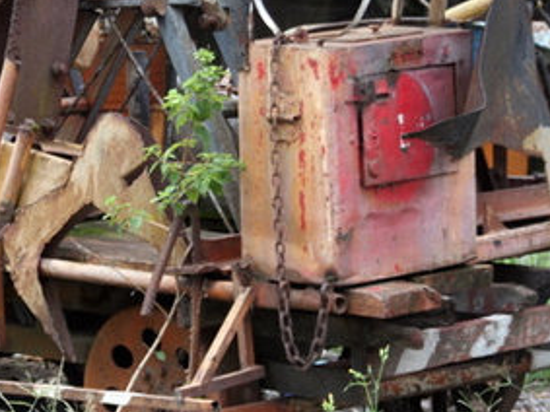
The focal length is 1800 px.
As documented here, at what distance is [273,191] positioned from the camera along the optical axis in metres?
5.75

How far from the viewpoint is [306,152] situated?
18.7 ft

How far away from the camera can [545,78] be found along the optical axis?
6.41 m

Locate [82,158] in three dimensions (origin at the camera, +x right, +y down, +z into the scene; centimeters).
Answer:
(-67, -16, 619)

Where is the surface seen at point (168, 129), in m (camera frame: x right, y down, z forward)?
(-0.38, -0.28, 6.43)

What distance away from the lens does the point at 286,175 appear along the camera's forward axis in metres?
5.75

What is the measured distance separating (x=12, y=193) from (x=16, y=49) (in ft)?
1.75

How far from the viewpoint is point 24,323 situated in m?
6.78

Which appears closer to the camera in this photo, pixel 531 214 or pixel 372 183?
pixel 372 183

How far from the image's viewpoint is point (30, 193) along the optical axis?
20.8ft

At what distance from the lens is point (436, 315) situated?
627 cm

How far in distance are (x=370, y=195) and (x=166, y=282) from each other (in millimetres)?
740

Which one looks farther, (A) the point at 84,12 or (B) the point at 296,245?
(A) the point at 84,12

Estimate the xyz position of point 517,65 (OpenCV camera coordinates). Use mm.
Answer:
(811, -472, 6050)

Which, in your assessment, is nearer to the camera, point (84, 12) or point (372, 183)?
point (372, 183)

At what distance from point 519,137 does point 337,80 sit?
80 centimetres

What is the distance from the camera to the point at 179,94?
5.87m

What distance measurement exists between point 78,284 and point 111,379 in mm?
367

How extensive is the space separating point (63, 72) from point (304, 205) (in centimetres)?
133

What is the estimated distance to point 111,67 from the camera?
6967 millimetres

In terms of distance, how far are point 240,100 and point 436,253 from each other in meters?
0.82
